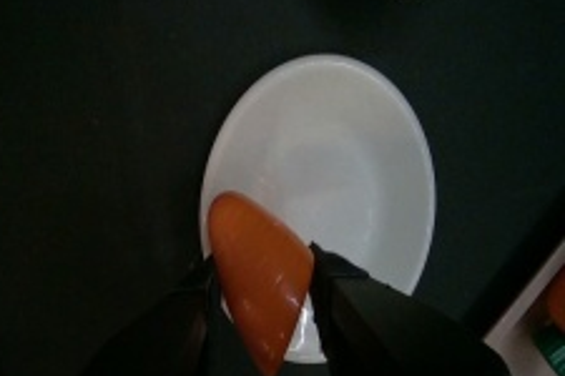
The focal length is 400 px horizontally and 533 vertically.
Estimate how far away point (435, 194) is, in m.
0.19
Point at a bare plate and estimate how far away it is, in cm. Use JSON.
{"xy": [377, 156], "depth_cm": 17.4}
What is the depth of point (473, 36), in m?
0.18
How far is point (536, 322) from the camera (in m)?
0.20
